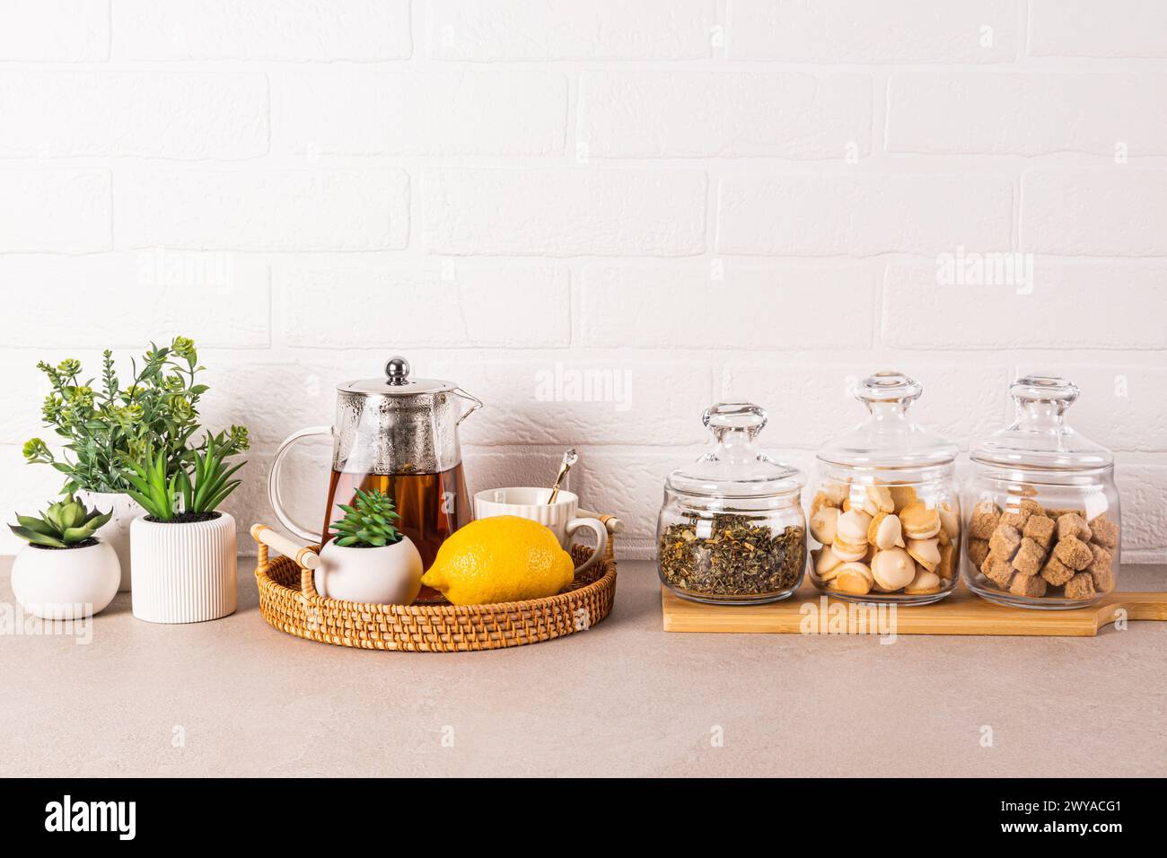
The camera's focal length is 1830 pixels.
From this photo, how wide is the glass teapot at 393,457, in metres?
0.159
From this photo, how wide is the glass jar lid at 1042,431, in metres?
0.085
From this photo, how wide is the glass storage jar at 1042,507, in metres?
0.102
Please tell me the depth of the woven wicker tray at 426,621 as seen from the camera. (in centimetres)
117.9
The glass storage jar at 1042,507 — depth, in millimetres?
1229
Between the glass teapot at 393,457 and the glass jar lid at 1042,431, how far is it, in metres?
0.448
